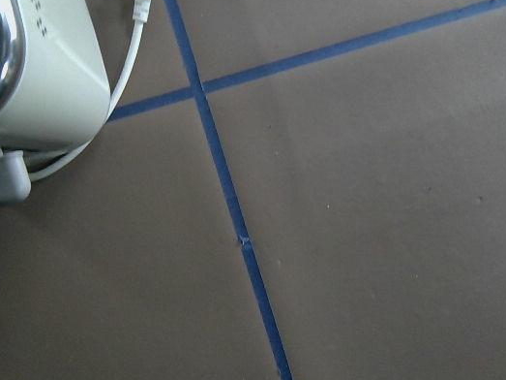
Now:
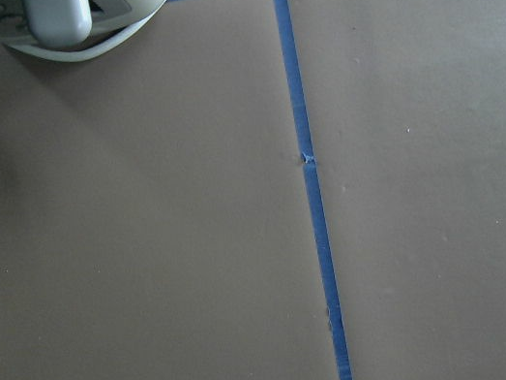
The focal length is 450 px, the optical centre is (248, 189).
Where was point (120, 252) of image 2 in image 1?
[88, 342]
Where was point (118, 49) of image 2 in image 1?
[69, 166]
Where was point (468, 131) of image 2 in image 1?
[380, 201]
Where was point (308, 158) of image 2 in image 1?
[244, 240]
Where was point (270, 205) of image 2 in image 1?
[216, 284]
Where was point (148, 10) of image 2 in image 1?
[87, 137]
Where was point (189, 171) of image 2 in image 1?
[141, 263]
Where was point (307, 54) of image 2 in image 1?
[232, 152]
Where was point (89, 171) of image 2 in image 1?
[53, 273]
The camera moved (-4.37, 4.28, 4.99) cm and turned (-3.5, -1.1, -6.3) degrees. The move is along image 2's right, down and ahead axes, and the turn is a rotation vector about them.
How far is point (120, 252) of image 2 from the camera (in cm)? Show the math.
Same point in image 1: (88, 342)
Lens distortion: small
With the camera's turn undone = (88, 342) rotated by (3.5, 1.1, 6.3) degrees = (86, 294)
Shift in y = 294 - 252 = 42 px
Pixels from centre = 294 - 189 = 105 px
Depth = (focal length * move down - pixels from centre * move ahead) / shift = (450 * 4.28 - 105 * 4.99) / 42 = (1926 - 523.95) / 42 = 1402.05 / 42 = 33.4 cm
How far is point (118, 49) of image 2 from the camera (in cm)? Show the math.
Same point in image 1: (69, 166)
Lens distortion: small
With the camera's turn undone = (69, 166) rotated by (3.5, 1.1, 6.3) degrees = (83, 120)
Shift in y = 120 - 49 = 71 px
Pixels from centre = 120 - 189 = -69 px
Depth = (focal length * move down - pixels from centre * move ahead) / shift = (450 * 4.28 - (-69) * 4.99) / 71 = (1926 - (-344.31)) / 71 = 2270.31 / 71 = 32.0 cm
